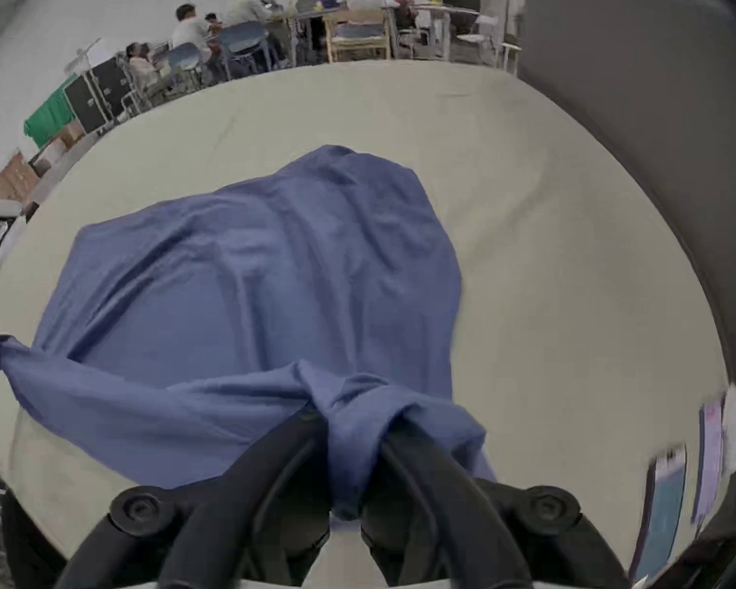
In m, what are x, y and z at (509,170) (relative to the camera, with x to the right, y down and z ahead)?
(0.232, -0.196, 0.379)

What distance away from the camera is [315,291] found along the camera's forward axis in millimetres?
260

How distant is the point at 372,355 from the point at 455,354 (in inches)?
2.87

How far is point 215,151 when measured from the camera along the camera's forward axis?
0.46m

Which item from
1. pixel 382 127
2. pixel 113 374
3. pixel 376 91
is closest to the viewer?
pixel 113 374

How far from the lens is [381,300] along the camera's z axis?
0.26 m

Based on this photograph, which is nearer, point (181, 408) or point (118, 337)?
point (181, 408)

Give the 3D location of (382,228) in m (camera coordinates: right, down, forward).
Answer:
(0.016, -0.072, 0.294)

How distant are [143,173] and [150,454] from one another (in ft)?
2.06

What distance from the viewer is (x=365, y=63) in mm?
804

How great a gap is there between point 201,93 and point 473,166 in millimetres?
1167

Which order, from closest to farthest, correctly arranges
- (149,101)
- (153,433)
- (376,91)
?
1. (153,433)
2. (376,91)
3. (149,101)

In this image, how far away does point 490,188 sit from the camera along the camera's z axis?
35.3 cm

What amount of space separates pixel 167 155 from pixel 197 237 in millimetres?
402

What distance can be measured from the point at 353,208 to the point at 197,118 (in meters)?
0.73

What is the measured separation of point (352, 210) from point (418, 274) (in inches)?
4.28

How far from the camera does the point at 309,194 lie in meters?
0.32

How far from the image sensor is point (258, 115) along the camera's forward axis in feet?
1.78

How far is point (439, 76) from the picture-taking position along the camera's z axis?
67.6 centimetres

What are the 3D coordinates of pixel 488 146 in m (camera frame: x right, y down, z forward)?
(0.221, -0.262, 0.420)

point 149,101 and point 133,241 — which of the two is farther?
point 149,101

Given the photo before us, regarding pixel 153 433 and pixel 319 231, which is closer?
pixel 153 433

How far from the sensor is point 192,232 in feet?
1.05
